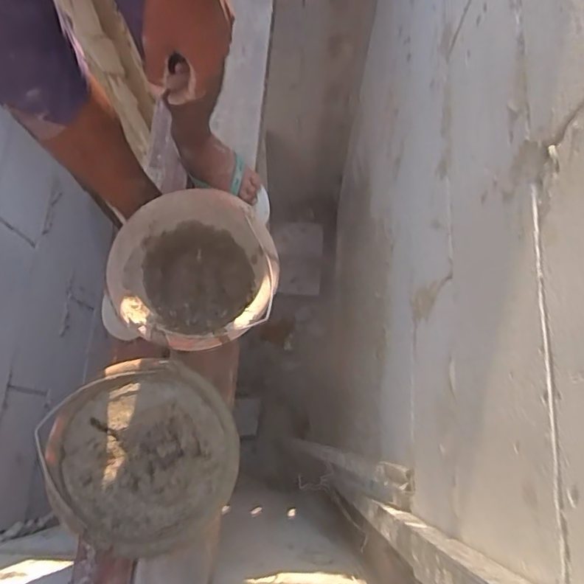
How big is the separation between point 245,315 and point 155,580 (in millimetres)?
446

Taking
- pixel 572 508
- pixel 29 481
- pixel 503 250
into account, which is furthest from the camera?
pixel 29 481

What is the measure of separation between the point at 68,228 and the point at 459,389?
120.3 cm

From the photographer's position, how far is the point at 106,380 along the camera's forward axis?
0.720 metres

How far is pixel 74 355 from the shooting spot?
147.7cm

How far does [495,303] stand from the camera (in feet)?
1.427

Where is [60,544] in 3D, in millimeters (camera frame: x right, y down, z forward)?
(-504, 549, 1077)

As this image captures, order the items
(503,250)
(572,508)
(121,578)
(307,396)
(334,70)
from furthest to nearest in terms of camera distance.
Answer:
(307,396)
(334,70)
(121,578)
(503,250)
(572,508)

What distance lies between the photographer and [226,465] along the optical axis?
0.683m

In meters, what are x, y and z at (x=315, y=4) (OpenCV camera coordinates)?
(0.081, -0.970, 1.676)

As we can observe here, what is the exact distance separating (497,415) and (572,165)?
0.209m

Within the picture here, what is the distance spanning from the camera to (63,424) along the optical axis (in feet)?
2.279

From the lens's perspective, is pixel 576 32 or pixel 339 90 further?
pixel 339 90

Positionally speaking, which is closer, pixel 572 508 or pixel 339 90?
pixel 572 508

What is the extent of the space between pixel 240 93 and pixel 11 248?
2.029 ft

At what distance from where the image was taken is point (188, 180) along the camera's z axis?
0.989 meters

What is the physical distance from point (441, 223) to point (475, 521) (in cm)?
34.4

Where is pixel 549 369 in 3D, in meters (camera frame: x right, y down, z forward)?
(0.173, 0.052, 0.333)

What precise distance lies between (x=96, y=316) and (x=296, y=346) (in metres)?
1.302

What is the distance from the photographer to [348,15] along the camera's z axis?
1679 mm

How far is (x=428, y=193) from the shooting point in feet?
2.297

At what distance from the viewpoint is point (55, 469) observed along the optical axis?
674 mm
